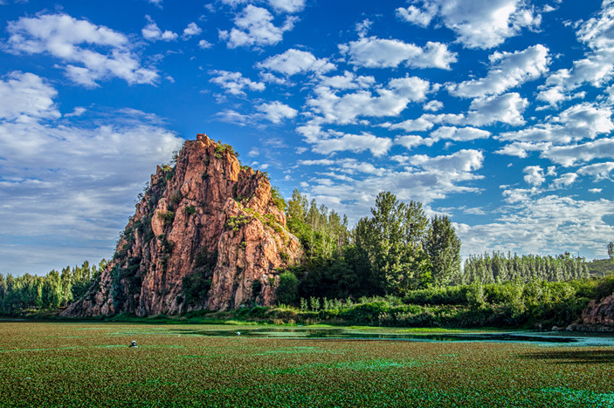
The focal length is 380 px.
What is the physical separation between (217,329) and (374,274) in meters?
30.1

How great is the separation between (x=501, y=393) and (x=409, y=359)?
21.1ft

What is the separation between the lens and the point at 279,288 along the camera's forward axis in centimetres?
6398

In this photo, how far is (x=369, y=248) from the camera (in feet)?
209

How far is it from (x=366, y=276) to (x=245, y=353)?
160 ft

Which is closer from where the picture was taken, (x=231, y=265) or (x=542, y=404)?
(x=542, y=404)

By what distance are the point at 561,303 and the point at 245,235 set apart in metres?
49.4

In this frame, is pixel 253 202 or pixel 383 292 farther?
pixel 253 202

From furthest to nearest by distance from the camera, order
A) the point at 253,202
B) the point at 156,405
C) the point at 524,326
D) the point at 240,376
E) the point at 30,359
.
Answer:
1. the point at 253,202
2. the point at 524,326
3. the point at 30,359
4. the point at 240,376
5. the point at 156,405

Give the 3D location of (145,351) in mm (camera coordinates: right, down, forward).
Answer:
(-8267, 7611, 19565)

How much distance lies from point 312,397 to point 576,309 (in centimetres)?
3365

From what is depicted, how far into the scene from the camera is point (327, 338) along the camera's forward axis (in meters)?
27.8

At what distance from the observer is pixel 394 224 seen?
64816 millimetres

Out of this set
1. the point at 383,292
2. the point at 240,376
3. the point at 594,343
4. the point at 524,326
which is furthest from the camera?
the point at 383,292

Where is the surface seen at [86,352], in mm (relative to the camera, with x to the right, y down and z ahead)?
(-11090, 7539, 19285)

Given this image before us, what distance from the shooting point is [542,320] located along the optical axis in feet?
119

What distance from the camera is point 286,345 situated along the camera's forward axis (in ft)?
73.2

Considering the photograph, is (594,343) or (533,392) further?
(594,343)

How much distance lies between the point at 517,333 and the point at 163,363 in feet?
94.6

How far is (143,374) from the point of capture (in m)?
13.2

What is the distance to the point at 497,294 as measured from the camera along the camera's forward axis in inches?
1702

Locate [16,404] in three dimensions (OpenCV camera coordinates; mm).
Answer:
(-7268, 5027, 9559)

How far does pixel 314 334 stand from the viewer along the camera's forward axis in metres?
32.3
